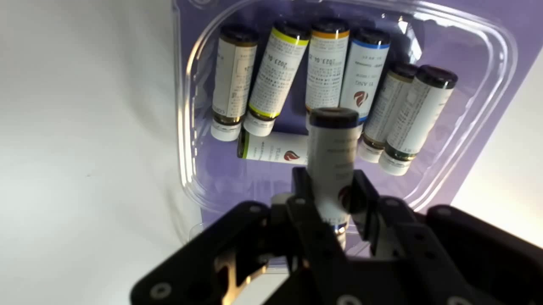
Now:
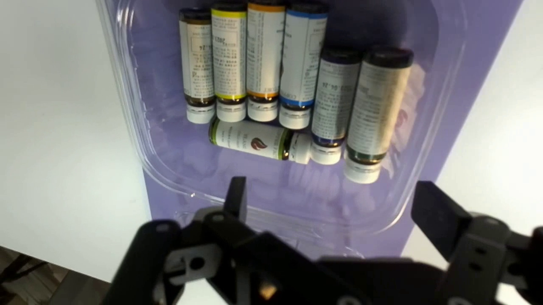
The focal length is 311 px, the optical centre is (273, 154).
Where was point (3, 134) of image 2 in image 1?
[8, 208]
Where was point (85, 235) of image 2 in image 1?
[121, 287]
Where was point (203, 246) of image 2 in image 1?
on the gripper
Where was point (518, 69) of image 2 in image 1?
out of view
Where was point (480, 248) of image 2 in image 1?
on the gripper
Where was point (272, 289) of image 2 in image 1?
on the gripper
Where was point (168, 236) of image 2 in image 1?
on the gripper
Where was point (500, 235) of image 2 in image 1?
on the gripper
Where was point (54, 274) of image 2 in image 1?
out of view
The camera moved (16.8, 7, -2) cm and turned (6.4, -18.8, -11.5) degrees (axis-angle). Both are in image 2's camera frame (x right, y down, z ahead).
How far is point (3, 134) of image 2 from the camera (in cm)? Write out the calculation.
Match in image 1: (8, 208)
Lens distortion: small
Corrected for the turn = (8, 208) rotated by (-6.4, 18.8, 11.5) degrees = (140, 195)
Parallax in x = 140 - 3 = 137 px
Pixels from centre = 140 - 273 = -133 px
Depth = (focal length * move right - pixels from centre * move ahead) / parallax = (311 * 16.8 - (-133) * (-2)) / 137 = (5224.8 - 266) / 137 = 4958.8 / 137 = 36.2 cm
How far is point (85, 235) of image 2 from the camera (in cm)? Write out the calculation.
Match in image 1: (121, 287)
Lens distortion: small
Corrected for the turn = (121, 287) rotated by (-6.4, 18.8, 11.5) degrees = (204, 291)
Parallax in x = 204 - 85 = 119 px
Pixels from centre = 204 - 273 = -69 px
Depth = (focal length * move right - pixels from centre * move ahead) / parallax = (311 * 16.8 - (-69) * (-2)) / 119 = (5224.8 - 138) / 119 = 5086.8 / 119 = 42.7 cm
